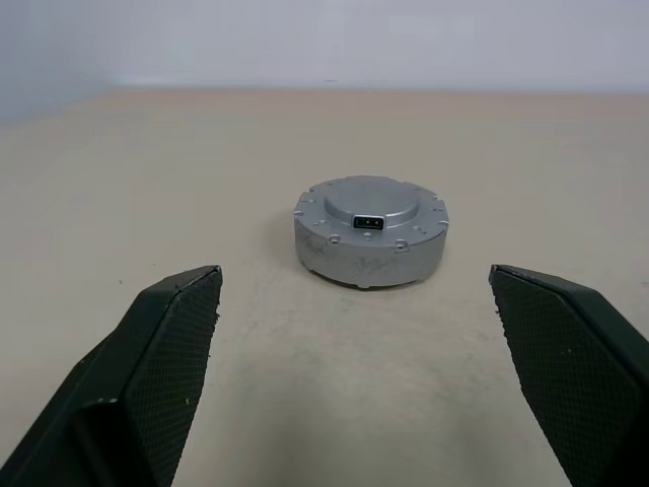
Quick one: depth of point [192, 276], in centimetres? Roughly is fine.
=> 9 centimeters.
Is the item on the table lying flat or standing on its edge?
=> It is lying flat on the table.
I'd like the distance from the camera to the spot at [360, 256]. [centimetres] Roughly is fine.
=> 20 centimeters.
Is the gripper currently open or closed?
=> The gripper is open.
Distance of the spot at [370, 204] from the lens, in centimetres? Roughly is fine.
=> 21 centimeters.
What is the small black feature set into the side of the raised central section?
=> It appears to be an electrical connector socket.
The spot at [360, 256] from the spot at [370, 204], distance, in centimetres? Roughly is fine.
=> 3 centimeters.
